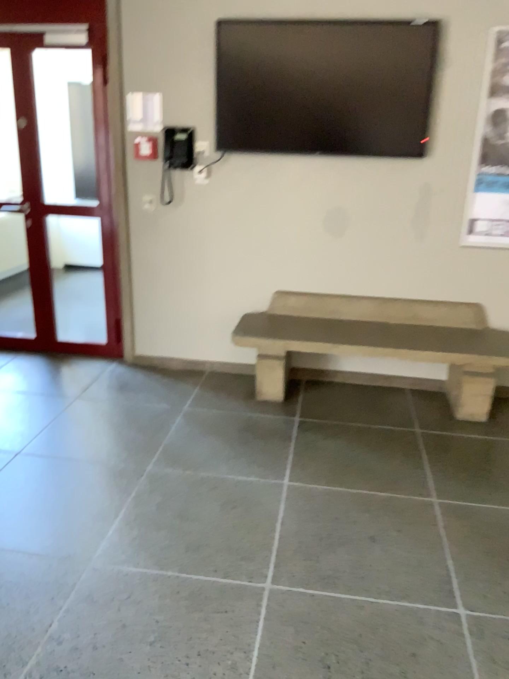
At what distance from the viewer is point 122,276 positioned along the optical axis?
3.97 m

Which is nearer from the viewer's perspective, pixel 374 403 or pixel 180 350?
pixel 374 403

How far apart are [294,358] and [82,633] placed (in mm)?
2044

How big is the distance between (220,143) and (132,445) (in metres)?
1.90

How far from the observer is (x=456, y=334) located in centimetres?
343

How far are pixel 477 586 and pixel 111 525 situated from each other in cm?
146

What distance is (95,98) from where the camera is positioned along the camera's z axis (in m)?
3.66

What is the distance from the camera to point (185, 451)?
2982 mm

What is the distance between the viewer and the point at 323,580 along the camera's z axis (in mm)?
2111

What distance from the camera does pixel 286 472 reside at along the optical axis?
280 centimetres

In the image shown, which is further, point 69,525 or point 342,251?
point 342,251

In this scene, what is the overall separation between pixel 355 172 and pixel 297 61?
0.73 m

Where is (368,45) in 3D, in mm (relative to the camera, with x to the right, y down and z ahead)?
(645, -1608, 3186)

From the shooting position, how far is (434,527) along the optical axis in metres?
2.42

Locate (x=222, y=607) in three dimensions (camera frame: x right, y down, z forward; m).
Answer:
(-0.11, 0.96, 1.98)

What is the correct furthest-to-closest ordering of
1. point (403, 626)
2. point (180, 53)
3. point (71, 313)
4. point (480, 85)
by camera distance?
1. point (71, 313)
2. point (180, 53)
3. point (480, 85)
4. point (403, 626)

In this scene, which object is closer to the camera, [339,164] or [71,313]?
[339,164]

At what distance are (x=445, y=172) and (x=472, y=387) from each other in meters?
1.29

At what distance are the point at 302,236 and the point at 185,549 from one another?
2.14 m

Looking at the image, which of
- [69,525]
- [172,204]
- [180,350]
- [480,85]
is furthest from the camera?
[180,350]

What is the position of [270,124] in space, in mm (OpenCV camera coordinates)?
(103, -1254, 3439)

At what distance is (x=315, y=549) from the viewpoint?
2.28 meters

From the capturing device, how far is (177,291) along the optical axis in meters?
3.93
